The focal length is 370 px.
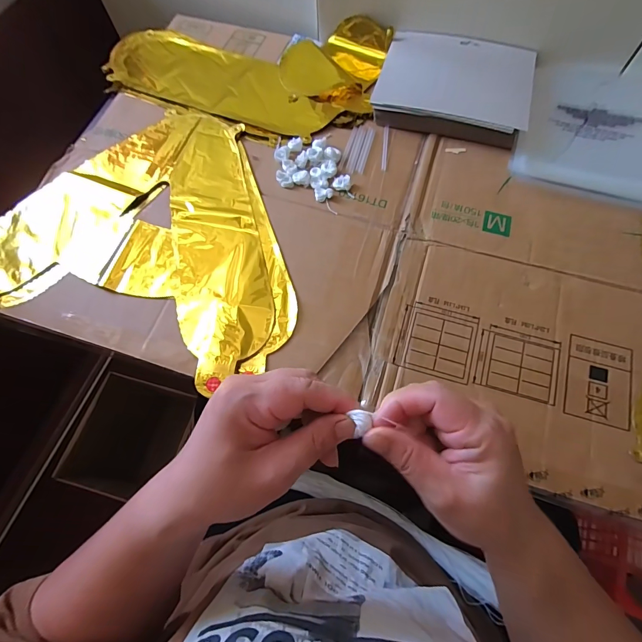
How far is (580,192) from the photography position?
47.8 cm

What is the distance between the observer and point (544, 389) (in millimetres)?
384

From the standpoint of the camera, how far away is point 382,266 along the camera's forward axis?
0.446m

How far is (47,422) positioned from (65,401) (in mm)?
75

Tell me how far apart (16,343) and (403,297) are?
1.140 m

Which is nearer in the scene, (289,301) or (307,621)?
(307,621)

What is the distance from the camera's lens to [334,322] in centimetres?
41.8

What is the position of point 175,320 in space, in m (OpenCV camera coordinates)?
(-0.166, 0.000, 0.423)

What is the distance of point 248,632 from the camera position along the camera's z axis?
0.702 feet

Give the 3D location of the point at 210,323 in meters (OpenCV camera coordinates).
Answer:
(-0.125, 0.004, 0.417)

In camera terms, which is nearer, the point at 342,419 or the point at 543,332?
the point at 342,419

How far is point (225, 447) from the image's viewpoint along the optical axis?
0.633ft

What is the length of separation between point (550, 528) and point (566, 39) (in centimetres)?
70.0

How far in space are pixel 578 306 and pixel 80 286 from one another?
587mm

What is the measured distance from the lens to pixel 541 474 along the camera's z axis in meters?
0.354

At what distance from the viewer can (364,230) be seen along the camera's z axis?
1.530 ft

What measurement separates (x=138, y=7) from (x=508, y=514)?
1.123 metres

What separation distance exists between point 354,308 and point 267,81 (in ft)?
1.334

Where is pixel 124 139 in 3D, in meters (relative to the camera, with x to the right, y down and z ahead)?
(-0.284, -0.260, 0.544)

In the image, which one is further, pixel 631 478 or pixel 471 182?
pixel 471 182

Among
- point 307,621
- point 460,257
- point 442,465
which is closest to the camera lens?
point 442,465

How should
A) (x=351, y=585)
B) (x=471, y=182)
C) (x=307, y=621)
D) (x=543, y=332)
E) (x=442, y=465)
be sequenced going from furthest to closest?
(x=471, y=182) > (x=543, y=332) > (x=351, y=585) > (x=307, y=621) > (x=442, y=465)

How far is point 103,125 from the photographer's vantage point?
0.569 meters
